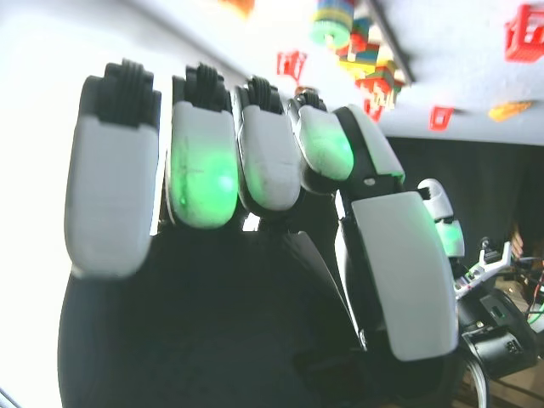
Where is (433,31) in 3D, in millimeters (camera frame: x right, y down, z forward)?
(187, -213, 306)

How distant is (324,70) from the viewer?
0.469 meters

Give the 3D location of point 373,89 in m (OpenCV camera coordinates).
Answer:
(0.150, -0.186, 0.404)

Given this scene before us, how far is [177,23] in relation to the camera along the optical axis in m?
0.407

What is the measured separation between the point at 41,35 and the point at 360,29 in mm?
391

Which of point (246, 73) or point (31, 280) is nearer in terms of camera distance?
point (31, 280)

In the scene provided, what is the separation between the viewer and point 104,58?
0.370m

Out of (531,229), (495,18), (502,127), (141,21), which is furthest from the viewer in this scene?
(531,229)

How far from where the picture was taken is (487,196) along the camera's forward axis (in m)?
0.869

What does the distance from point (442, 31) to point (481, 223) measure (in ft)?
2.666

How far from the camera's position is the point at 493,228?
0.884 meters

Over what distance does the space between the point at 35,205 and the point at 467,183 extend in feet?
3.621

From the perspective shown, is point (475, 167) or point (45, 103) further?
point (475, 167)

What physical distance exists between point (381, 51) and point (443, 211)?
0.232 metres

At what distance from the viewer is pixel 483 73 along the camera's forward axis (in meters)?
0.372

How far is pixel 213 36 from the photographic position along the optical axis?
1.430 ft

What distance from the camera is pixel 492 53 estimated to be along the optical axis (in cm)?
32.4

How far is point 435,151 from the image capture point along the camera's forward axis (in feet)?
2.889

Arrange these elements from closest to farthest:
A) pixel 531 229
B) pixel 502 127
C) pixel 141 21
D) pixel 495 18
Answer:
pixel 495 18
pixel 141 21
pixel 502 127
pixel 531 229

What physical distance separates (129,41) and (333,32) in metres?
0.302

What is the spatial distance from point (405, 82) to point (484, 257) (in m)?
0.311

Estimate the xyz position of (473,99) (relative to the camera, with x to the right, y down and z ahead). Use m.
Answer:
(0.347, -0.196, 0.453)

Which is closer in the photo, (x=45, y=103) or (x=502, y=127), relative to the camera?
(x=45, y=103)
